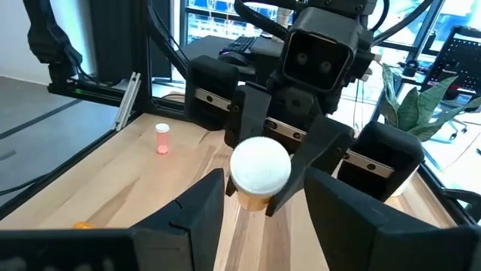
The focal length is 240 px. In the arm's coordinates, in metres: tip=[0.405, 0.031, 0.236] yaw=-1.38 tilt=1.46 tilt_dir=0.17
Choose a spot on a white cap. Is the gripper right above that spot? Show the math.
White cap: pixel (258, 169)
Where the gripper would land: (269, 177)
Error right in the picture ~ -0.006 m
Error up in the picture ~ -0.004 m
Picture right, in the arm's axes = (cos(yaw), sin(yaw)) = (cos(-1.38), sin(-1.38)) = (0.190, -0.982)
Picture up, in the arm's axes = (-sin(yaw), cos(yaw)) = (0.982, 0.190)
Move = error right * picture right + error up * picture up = -0.006 * (0.190, -0.982) + (-0.004) * (0.982, 0.190) = (-0.005, 0.005) m
New position = tip + move = (0.405, 0.031) + (-0.005, 0.005) = (0.400, 0.036) m
Distance to move = sqrt((-0.005)**2 + 0.005**2) = 0.007 m
Lined up (within 0.02 m)? 0.007 < 0.02, so yes
